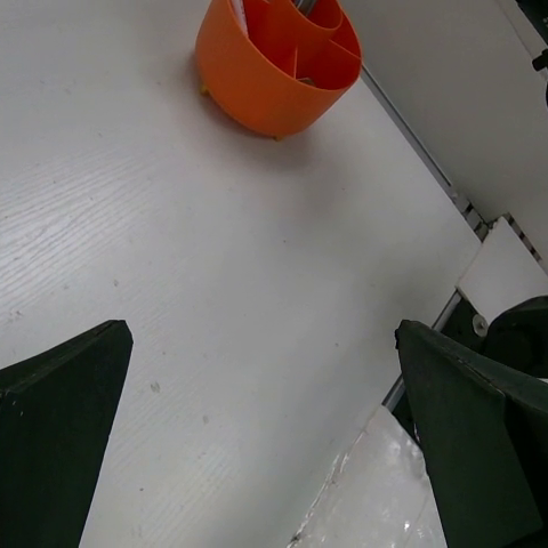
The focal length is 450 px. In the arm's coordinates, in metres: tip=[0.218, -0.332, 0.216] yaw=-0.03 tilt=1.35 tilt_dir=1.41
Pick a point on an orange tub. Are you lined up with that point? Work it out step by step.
Orange tub: pixel (279, 77)
Where the gripper would land if it went straight down: (123, 407)
Offset right in the image ~ 0.070 m
Offset up in the image ~ 0.262 m
Image right, in the arm's axes = (cos(yaw), sin(yaw)) = (cos(-0.03), sin(-0.03)) = (1.000, -0.030)
Image up, in the arm's axes = (-sin(yaw), cos(yaw)) = (0.030, 1.000)
Move = offset right * image right + offset up * image up = 0.070 * (1.000, -0.030) + 0.262 * (0.030, 1.000) = (0.078, 0.260) m
Goal = tip + move = (0.218, -0.332) + (0.078, 0.260) = (0.296, -0.072) m
Distance to move = sqrt(0.078**2 + 0.260**2) = 0.271 m
Lined up (within 0.02 m)? 0.271 >= 0.02, so no
